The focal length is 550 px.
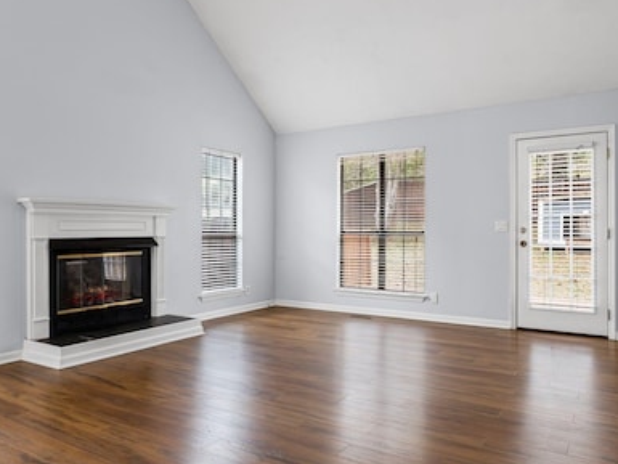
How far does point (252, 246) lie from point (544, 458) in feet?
17.1

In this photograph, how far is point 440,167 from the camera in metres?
6.71

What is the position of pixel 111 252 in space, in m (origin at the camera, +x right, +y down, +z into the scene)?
(-1.95, 0.21, 5.27)

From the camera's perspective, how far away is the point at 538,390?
12.7 ft

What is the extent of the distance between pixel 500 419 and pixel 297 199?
4.92 metres

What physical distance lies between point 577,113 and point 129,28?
4715 mm

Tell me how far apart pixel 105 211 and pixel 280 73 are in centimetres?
291

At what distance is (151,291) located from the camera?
579cm

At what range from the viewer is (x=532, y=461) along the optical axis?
268 centimetres

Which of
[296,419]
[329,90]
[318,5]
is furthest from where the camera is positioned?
[329,90]

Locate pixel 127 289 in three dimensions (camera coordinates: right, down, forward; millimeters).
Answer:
(-1867, 593, 5499)

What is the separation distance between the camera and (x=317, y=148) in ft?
25.0

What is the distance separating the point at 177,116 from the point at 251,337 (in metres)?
2.63

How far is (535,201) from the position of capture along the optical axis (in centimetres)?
615

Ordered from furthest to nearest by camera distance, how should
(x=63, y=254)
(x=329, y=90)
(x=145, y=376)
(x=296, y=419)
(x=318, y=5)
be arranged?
(x=329, y=90)
(x=318, y=5)
(x=63, y=254)
(x=145, y=376)
(x=296, y=419)

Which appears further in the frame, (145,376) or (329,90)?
(329,90)

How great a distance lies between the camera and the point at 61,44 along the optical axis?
484 centimetres

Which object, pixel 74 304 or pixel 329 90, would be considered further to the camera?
pixel 329 90

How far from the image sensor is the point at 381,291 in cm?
717

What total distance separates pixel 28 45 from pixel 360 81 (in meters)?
3.64

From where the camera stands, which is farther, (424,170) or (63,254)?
(424,170)

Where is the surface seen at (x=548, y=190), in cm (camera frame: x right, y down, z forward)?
(254, -44, 609)

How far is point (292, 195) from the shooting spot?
25.6 ft
